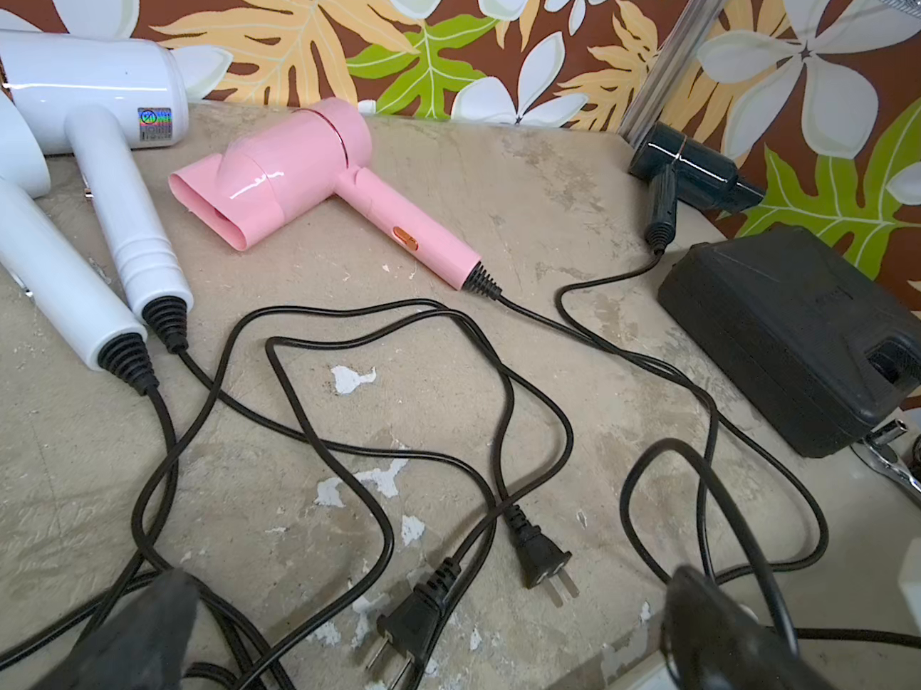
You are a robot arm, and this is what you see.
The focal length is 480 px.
Q1. Using a camera frame where z increases straight out from the lens, is the z value of the plug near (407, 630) larger than that of the pink blow dryer?
A1. no

Q2. Quick one, camera's view: which side of the pink blow dryer is closer to the gripper, right or left?
A2. right

Q3. Suppose a toy car drives from the pink blow dryer straight to the photo's right side. Does it have to cross the middle of the photo?
A3. yes

Q4. If the pink blow dryer were moved to exactly where the plug is, would it look smaller in the photo?
A4. no

